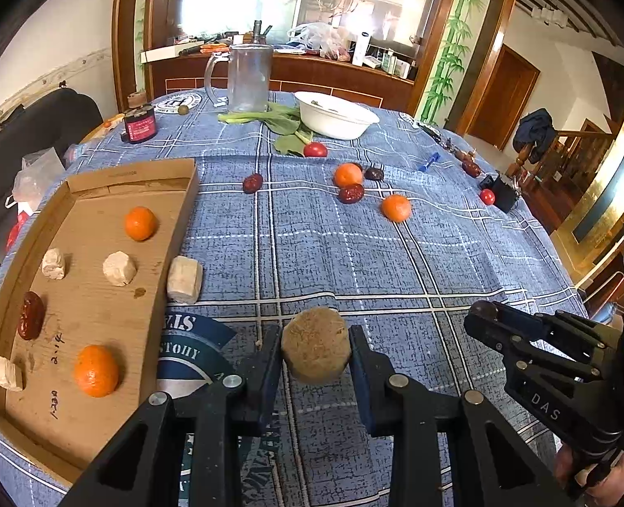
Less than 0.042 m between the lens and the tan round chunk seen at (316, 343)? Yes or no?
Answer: no
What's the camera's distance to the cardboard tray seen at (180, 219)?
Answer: 19.8 cm
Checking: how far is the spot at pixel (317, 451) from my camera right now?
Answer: 12.3 cm
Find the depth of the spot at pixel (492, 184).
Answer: 37.9 cm
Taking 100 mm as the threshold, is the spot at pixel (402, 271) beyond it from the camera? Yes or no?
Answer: yes
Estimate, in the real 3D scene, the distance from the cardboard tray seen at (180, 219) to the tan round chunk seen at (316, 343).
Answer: 16.6 cm
